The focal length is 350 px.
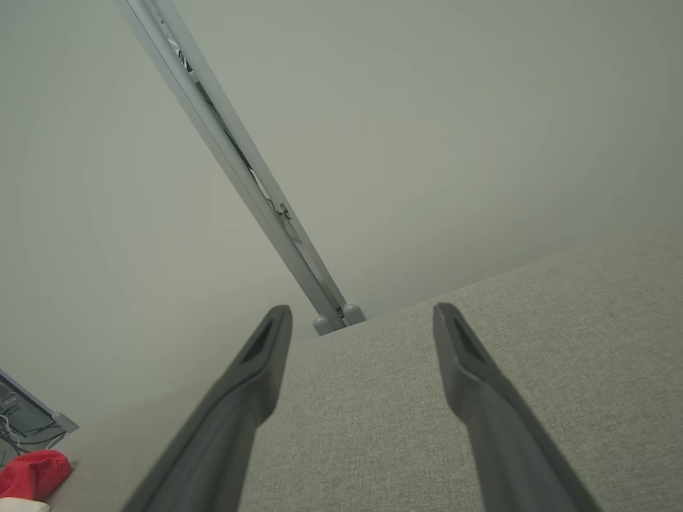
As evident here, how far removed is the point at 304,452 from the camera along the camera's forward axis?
307mm

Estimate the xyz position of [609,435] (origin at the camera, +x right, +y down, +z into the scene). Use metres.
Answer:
(0.175, 0.117, 0.208)

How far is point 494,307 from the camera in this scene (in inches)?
14.64

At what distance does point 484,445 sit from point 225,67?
66.3 centimetres

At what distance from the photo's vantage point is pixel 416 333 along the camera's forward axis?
395 mm

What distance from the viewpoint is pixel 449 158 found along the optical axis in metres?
0.609

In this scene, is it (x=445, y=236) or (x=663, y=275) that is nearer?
(x=663, y=275)

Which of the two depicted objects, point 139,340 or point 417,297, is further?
point 139,340

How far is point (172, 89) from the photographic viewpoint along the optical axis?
61.4 centimetres

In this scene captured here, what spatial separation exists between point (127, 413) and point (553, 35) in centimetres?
88.1

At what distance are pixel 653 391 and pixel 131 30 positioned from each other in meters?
0.793

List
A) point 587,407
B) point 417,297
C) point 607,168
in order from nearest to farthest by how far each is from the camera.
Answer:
1. point 587,407
2. point 607,168
3. point 417,297

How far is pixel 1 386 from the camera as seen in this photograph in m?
1.520

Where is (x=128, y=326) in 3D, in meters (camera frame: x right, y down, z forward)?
(-0.527, 0.174, 0.873)

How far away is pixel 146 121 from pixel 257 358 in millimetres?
695

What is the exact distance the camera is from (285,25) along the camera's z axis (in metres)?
0.555

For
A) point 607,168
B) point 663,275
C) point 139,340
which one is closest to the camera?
point 663,275

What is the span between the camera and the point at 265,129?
0.629 meters

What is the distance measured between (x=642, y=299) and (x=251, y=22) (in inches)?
24.46

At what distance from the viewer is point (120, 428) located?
530 millimetres

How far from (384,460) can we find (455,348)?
0.749 ft

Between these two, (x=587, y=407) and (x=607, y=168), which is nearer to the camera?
(x=587, y=407)

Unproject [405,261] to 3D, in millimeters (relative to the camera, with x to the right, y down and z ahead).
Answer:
(132, 12, 715)
